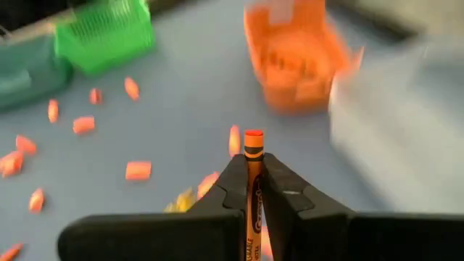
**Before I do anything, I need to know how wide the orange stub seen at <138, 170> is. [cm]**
2.8 centimetres

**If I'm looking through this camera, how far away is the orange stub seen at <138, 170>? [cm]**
26.5 centimetres

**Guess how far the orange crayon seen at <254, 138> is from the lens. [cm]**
9.7 centimetres

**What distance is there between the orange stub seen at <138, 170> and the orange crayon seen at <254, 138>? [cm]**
20.7 centimetres

